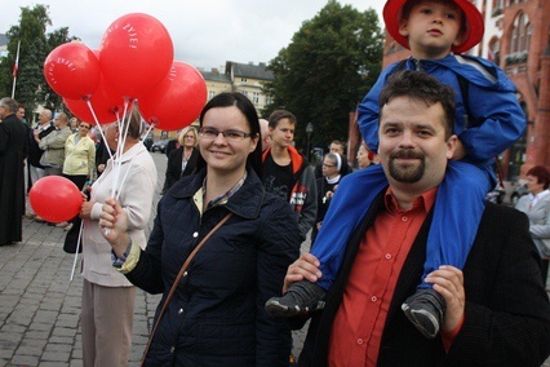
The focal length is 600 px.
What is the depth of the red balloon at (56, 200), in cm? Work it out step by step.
Edge pixels: (28, 200), (84, 200)
Actual span ≈ 35.0 cm
Span in the image = 84 − 28 = 56 px
Distance from the camera = focal length × actual span / span in the image = 600 × 35.0 / 56 = 375.0 cm
